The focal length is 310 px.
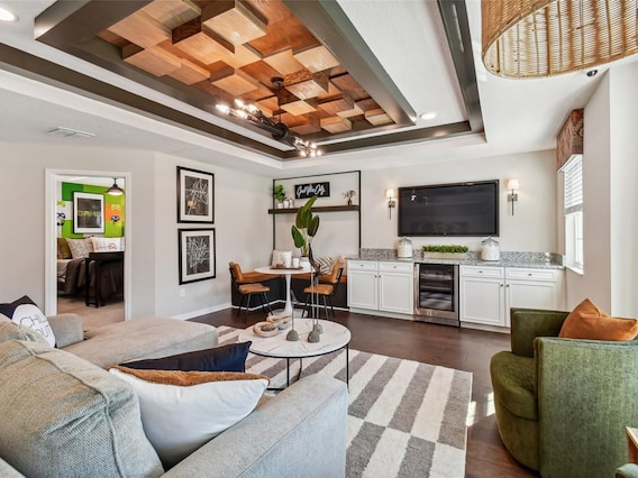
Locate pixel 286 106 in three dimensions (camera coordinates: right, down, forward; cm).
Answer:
(-35, -145, 340)

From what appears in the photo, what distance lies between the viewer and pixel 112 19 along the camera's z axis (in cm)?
189

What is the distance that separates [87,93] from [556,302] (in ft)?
17.7

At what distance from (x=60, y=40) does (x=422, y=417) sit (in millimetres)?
3545

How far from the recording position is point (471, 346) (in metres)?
3.60

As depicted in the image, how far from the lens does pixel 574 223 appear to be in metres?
3.65

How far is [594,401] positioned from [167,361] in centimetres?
197

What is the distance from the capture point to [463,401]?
2.40m

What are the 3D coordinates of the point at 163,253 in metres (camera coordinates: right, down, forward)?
(-2.22, 0.20, 4.50)

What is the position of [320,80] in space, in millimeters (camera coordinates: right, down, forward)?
(16, -1442, 2834)

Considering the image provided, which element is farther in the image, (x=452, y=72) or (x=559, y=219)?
(x=559, y=219)

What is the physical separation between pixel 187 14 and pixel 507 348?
4.32 m

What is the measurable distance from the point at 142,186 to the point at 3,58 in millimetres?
2119

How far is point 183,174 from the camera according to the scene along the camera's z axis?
474 centimetres

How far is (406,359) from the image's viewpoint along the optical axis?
319 centimetres

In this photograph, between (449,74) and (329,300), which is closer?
(449,74)

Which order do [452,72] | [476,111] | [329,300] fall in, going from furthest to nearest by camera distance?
1. [329,300]
2. [476,111]
3. [452,72]

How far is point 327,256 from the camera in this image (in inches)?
235

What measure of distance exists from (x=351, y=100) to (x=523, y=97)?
1.57m

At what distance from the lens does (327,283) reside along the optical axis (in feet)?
17.0

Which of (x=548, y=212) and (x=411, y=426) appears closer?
(x=411, y=426)

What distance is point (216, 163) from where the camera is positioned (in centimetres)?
505

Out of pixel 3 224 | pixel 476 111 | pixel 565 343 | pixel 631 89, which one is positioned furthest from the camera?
pixel 3 224
